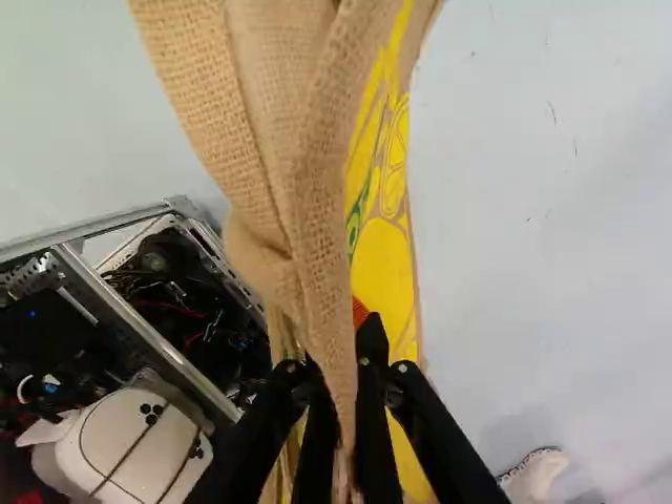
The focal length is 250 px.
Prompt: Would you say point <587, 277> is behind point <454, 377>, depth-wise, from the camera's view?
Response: No.

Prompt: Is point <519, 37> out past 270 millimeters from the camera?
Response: Yes.

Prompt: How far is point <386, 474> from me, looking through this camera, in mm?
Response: Approx. 82 millimeters.

